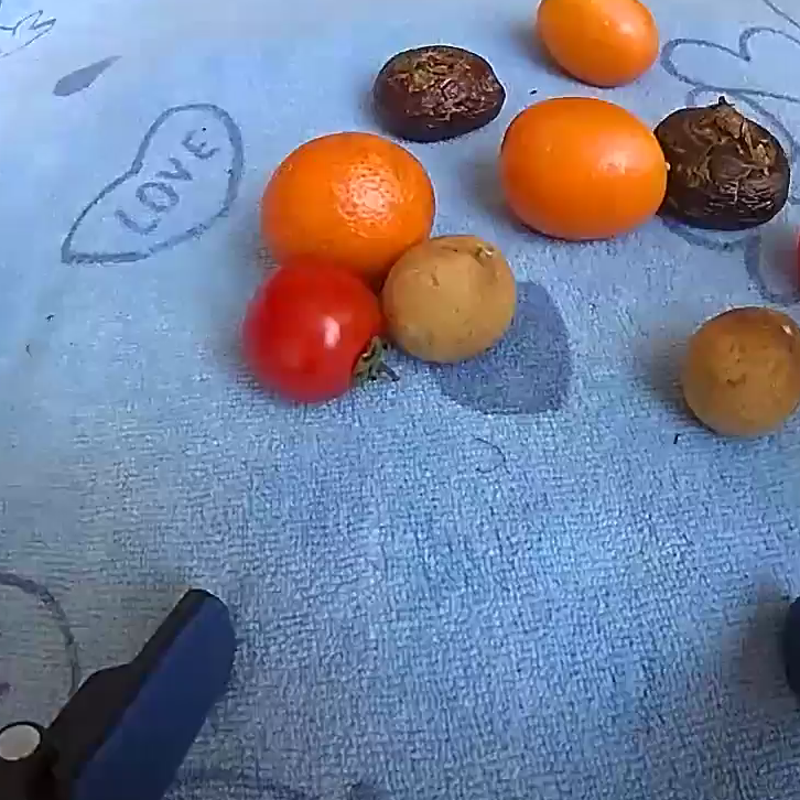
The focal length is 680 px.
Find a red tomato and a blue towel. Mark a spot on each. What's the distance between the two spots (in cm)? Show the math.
Red tomato: at (311, 335), depth ≈ 12.5 cm
Blue towel: at (507, 797), depth ≈ 9.4 cm
Offset across the image ≈ 8.3 cm
Depth offset = 12.5 − 9.4 = 3.1 cm
Distance = √(offset across the image² + depth offset²) = √(8.3² + 3.1²) = 8.9 cm
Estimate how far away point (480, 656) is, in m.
0.11
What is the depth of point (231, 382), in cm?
14.3
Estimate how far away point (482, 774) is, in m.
0.10
